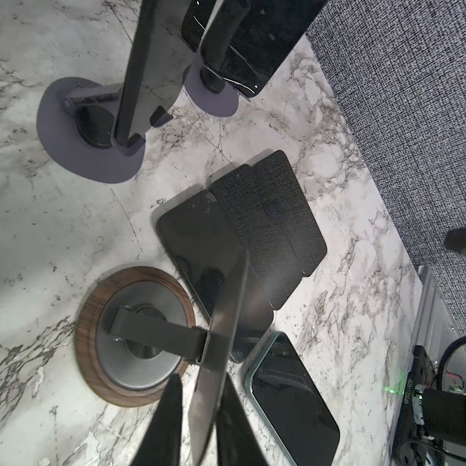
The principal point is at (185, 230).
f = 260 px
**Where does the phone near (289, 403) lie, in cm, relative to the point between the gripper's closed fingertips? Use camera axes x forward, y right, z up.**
16.6, 9.2, -10.2

